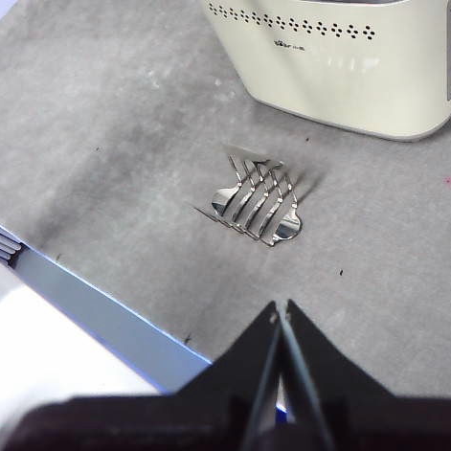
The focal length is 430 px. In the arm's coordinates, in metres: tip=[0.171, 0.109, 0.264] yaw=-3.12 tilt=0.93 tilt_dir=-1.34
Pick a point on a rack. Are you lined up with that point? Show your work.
Rack: pixel (255, 203)
Going straight down, the gripper lands at: (370, 429)
Error right in the image ≈ -0.101 m
Error up in the image ≈ 0.224 m
Image right, in the arm's axes = (cos(yaw), sin(yaw)) = (cos(-3.12), sin(-3.12)) = (-1.000, -0.022)
Image up, in the arm's axes = (-sin(yaw), cos(yaw)) = (0.022, -1.000)
Move = error right · image right + error up · image up = -0.101 · (-1.000, -0.022) + 0.224 · (0.022, -1.000) = (0.106, -0.222) m
New position = tip + move = (0.171, 0.109) + (0.106, -0.222) = (0.277, -0.113) m
Length of the move = √(0.106² + (-0.222)²) = 0.246 m
Lined up (within 0.02 m)? 0.246 ≥ 0.02, so no
